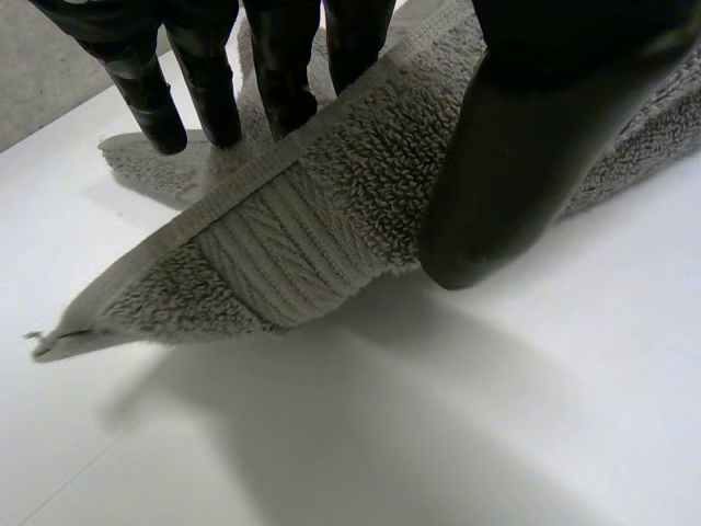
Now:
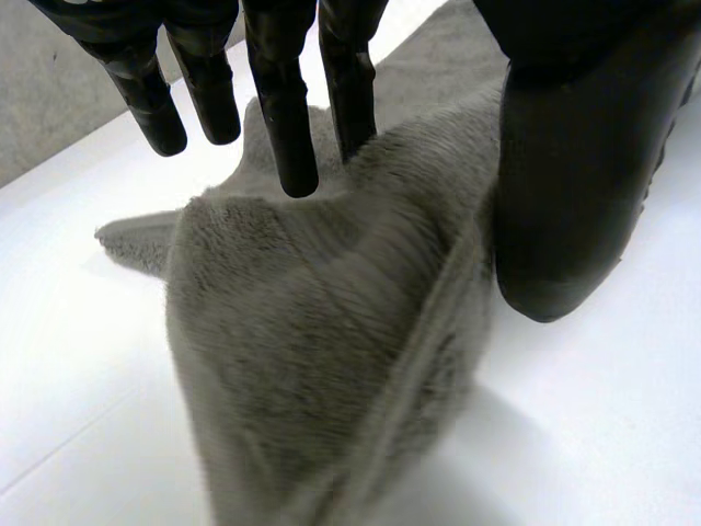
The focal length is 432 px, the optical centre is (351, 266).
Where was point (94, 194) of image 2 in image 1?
[38, 200]
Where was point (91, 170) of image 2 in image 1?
[34, 173]
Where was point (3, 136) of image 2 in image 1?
out of view
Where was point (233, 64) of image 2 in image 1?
hidden
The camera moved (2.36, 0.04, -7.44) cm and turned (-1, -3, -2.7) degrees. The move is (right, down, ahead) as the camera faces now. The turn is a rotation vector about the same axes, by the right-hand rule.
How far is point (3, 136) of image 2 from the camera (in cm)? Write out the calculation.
Match in image 1: out of view, so can't triangulate
Depth by eye ≈ 57.7 cm
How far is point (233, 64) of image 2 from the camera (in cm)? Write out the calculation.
Match in image 1: hidden, so can't triangulate
Depth by eye ≈ 64.9 cm
